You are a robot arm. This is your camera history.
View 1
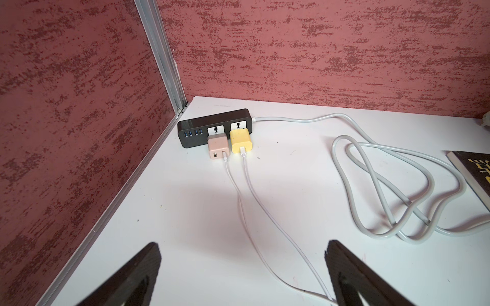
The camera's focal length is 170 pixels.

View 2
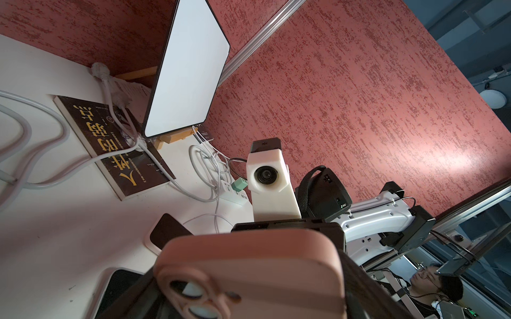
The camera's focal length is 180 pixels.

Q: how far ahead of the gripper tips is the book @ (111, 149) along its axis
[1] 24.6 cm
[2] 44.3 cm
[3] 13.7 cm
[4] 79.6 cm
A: 1
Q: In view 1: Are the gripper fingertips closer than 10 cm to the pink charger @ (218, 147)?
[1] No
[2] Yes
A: 1
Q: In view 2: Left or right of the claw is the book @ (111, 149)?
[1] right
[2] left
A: 2
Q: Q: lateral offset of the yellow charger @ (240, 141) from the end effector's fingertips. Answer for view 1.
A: Left: 0.5 cm.
